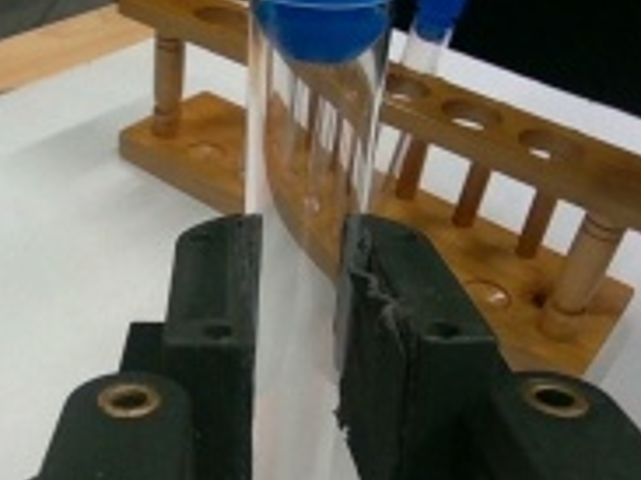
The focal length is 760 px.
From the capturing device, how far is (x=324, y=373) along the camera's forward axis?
0.09 metres

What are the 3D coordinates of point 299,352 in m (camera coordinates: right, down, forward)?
(-0.003, 0.012, 0.083)

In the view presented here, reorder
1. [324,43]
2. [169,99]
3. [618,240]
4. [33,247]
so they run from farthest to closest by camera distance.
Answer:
[169,99] → [33,247] → [618,240] → [324,43]

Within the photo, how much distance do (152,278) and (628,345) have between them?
199mm

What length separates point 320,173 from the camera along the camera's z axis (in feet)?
0.23

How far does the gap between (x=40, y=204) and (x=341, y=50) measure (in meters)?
0.31

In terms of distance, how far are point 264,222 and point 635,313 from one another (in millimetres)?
307

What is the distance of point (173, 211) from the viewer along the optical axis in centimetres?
35.5

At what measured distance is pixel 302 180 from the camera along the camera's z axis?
0.236 ft

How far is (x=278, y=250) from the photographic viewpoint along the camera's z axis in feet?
0.25

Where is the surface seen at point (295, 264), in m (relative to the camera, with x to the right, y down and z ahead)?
(-0.003, 0.002, 0.077)

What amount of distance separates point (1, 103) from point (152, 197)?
123 mm

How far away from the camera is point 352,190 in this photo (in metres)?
0.07

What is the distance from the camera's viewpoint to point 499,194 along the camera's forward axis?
0.40 metres

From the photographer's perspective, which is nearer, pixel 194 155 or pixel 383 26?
pixel 383 26

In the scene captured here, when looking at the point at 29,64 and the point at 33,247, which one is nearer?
the point at 33,247

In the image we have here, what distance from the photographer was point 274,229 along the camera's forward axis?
7.5 cm

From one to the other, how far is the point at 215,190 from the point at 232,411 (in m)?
0.28

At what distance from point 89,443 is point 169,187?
1.032 feet

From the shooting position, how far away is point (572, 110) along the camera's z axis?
1.633 ft

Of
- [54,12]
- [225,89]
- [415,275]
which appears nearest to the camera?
[415,275]

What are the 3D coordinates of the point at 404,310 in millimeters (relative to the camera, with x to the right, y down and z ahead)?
(8, 7, 79)

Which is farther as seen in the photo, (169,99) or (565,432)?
(169,99)
